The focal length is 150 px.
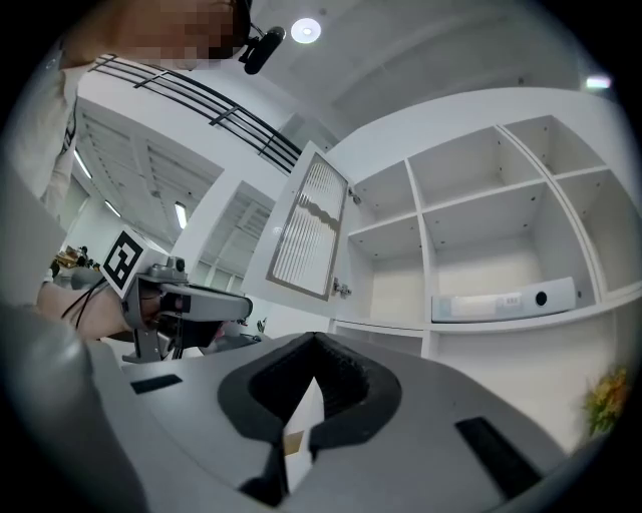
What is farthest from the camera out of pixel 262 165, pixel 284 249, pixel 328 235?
pixel 262 165

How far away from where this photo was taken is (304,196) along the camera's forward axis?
0.471 meters

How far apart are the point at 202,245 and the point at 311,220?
112.0 centimetres

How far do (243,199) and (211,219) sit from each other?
2.728ft

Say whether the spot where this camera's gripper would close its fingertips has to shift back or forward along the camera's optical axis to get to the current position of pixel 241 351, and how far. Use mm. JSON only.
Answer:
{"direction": "back", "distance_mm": 34}

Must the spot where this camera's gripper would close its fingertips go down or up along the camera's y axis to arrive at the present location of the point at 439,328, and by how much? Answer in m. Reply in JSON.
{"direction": "down", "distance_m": 0.095}

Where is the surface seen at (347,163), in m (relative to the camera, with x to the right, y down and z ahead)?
(0.296, -0.980, 1.438)

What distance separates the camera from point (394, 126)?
111.2 centimetres

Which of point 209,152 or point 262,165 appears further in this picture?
point 262,165

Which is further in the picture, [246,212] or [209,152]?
[246,212]

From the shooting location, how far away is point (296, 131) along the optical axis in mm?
2654

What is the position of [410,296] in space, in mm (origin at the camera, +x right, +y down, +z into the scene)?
(351, 152, 523)

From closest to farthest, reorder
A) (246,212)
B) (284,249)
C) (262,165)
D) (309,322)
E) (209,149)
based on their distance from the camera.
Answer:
(284,249) → (309,322) → (209,149) → (262,165) → (246,212)

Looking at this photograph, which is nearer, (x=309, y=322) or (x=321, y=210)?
(x=321, y=210)

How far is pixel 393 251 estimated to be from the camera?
603mm

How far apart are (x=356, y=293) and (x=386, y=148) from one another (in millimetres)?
1220

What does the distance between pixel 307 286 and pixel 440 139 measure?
3.843 ft

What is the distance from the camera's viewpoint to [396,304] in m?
0.551

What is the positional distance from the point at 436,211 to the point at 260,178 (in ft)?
5.560

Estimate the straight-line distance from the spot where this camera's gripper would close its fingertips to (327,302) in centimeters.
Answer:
36.0

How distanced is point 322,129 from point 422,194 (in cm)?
309.1

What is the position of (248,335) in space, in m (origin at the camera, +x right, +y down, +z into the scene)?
(-0.367, 0.406, 0.689)

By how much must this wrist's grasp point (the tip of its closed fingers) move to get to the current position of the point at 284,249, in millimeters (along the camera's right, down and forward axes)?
(-85, -70, 286)

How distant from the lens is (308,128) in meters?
2.576

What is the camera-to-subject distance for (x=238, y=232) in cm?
268.1

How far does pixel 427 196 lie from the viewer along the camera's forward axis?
2.028 feet

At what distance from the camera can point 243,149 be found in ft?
4.595
